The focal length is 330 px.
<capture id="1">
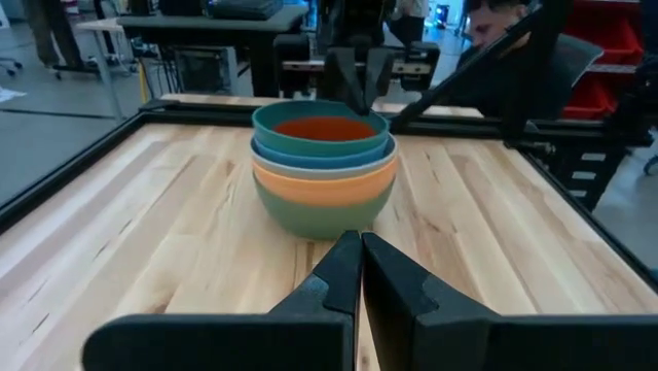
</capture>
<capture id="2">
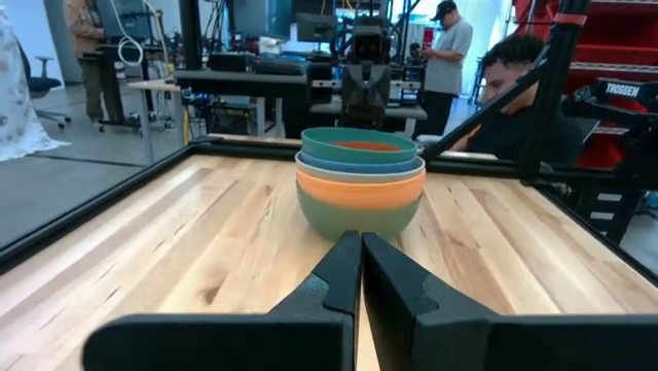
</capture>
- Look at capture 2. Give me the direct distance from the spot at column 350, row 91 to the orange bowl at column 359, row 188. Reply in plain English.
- They're about 211 mm apart.
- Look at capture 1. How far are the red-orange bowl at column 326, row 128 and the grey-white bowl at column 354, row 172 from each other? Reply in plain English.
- Roughly 131 mm in a straight line.
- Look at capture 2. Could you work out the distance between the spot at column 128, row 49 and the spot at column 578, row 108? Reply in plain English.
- approx 4309 mm
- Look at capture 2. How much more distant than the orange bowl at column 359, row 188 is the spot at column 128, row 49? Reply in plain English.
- I'd say 3323 mm.
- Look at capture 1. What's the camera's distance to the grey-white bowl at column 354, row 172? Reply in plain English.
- Approximately 322 mm.
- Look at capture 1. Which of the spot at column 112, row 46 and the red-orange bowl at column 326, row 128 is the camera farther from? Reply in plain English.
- My answer is the spot at column 112, row 46.
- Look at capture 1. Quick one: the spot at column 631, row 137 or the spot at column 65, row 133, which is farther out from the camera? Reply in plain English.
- I think the spot at column 65, row 133.
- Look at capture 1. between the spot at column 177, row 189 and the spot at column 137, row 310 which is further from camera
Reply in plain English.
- The farther one is the spot at column 177, row 189.
